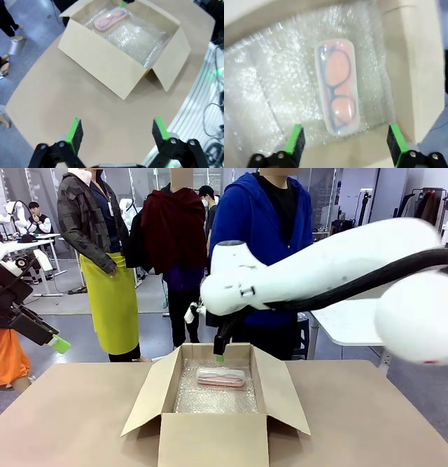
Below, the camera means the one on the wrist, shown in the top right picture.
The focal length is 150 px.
Prompt: Not the length, the width: how wide is the pink case at column 337, row 92? Answer in a sentence.
Response: I'd estimate 5.8 cm.

Prompt: Which one's further back, the open cardboard box at column 413, row 71 or the bubble wrap at column 265, row 83? Tell me briefly.
Response: Probably the bubble wrap.

Prompt: Camera distance of the pink case at column 337, row 92? Tell me briefly.
Response: Around 23.5 cm.

